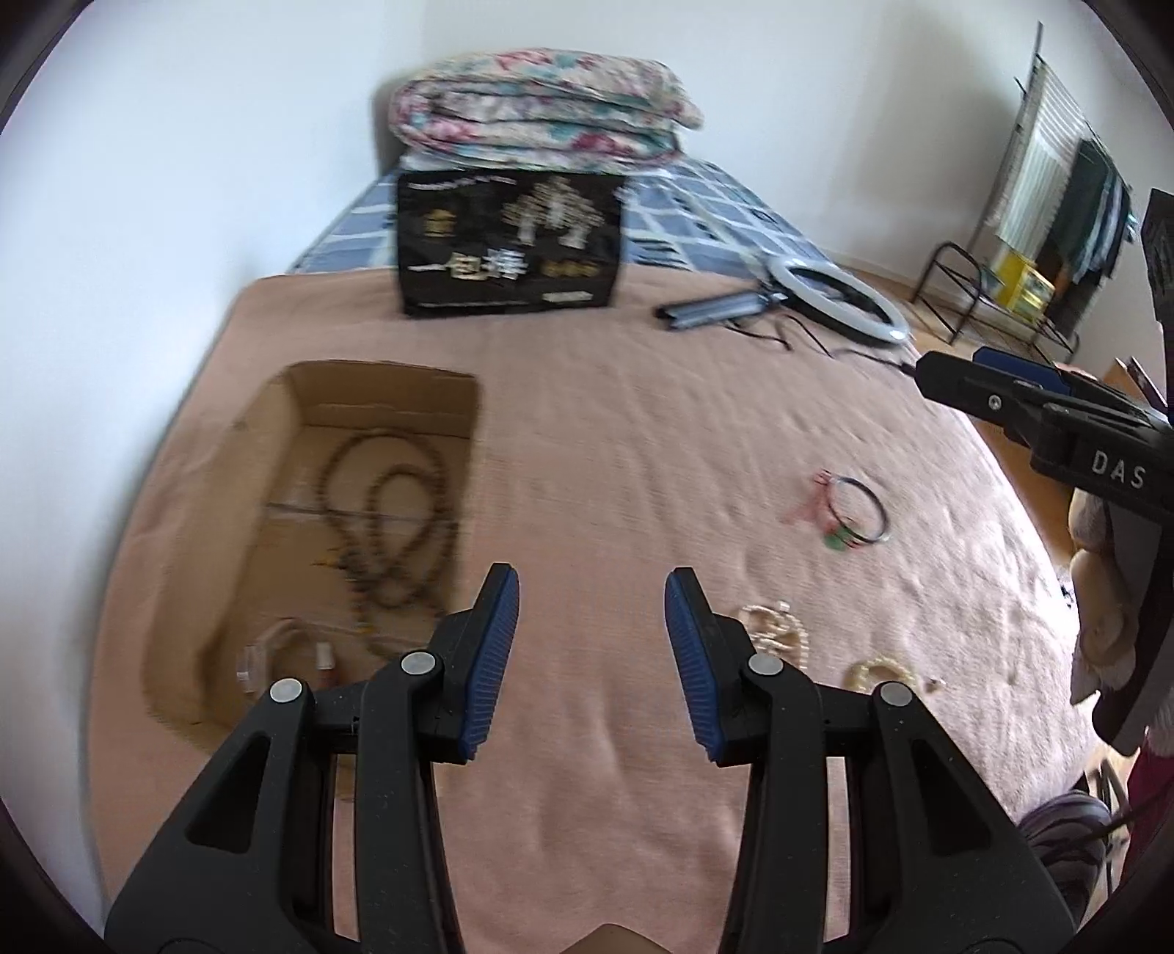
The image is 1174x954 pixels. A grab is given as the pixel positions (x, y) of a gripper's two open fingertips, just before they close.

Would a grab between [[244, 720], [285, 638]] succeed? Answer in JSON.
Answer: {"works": false, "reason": "finger_hits_object"}

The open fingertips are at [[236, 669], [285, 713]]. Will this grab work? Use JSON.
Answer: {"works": true}

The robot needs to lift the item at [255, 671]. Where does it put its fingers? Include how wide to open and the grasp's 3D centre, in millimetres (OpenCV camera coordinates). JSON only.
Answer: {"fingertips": [[243, 635], [305, 677]], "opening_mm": 53, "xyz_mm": [-182, 111, 195]}

